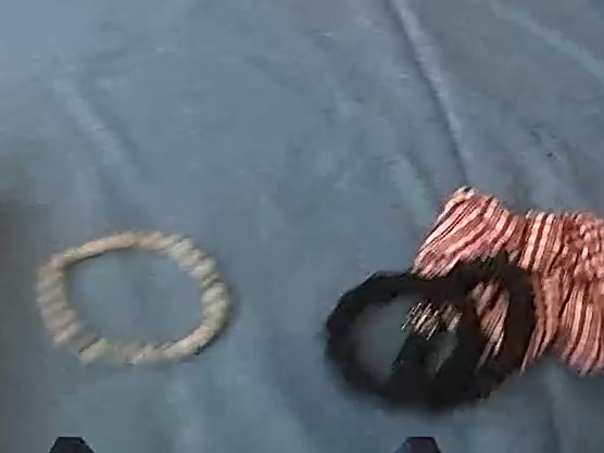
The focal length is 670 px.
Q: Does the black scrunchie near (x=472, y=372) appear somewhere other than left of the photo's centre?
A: Yes
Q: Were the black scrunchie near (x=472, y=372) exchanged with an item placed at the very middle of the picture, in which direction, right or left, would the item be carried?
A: Right
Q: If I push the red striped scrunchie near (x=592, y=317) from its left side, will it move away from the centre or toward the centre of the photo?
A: Away from the centre
